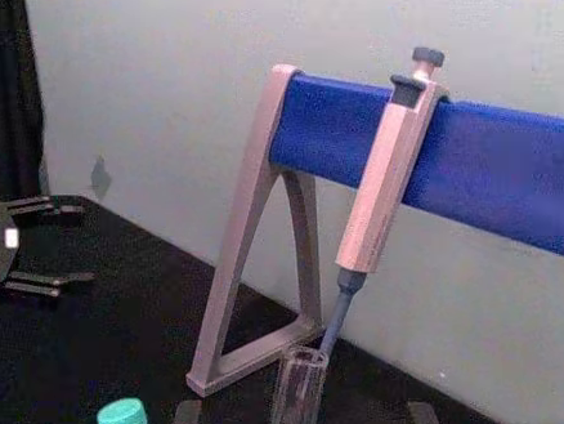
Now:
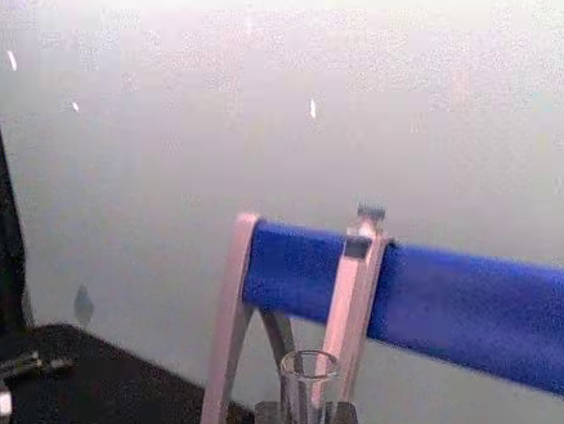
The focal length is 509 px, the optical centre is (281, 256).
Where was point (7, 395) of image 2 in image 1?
[14, 231]
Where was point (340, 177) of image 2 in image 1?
[391, 40]
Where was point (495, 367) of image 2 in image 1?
[546, 240]
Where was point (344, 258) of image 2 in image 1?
[390, 105]
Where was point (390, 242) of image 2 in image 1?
[445, 96]
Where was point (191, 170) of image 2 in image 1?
[224, 30]
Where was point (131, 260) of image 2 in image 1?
[153, 131]
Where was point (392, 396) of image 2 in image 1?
[413, 288]
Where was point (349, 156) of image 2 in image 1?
[405, 15]
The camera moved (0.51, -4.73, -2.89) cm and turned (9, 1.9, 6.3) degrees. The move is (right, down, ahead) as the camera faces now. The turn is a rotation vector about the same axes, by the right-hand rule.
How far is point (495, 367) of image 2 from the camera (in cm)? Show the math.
Match in image 1: (546, 240)
Lens distortion: small
Without the rotation = (546, 240) rotated by (-9, -1.9, -6.3) degrees = (527, 292)
Disparity in y = 292 − 367 = -75 px
Pixels from centre = 292 − 256 = 36 px
Depth = (focal length × move down − pixels from centre × move ahead) ÷ disparity = (509 × (-4.73) − 36 × (-2.89)) ÷ (-75) = (-2407.57 − (-104.04)) ÷ (-75) = -2303.53 ÷ (-75) = 30.7 cm
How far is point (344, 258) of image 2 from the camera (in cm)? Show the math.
Match in image 1: (390, 105)
Lens distortion: small
Without the rotation = (390, 105) rotated by (-9, -1.9, -6.3) degrees = (357, 180)
Disparity in y = 180 − 258 = -78 px
Pixels from centre = 180 − 256 = -76 px
Depth = (focal length × move down − pixels from centre × move ahead) ÷ disparity = (509 × (-4.73) − (-76) × (-2.89)) ÷ (-78) = (-2407.57 − 219.64) ÷ (-78) = -2627.21 ÷ (-78) = 33.7 cm
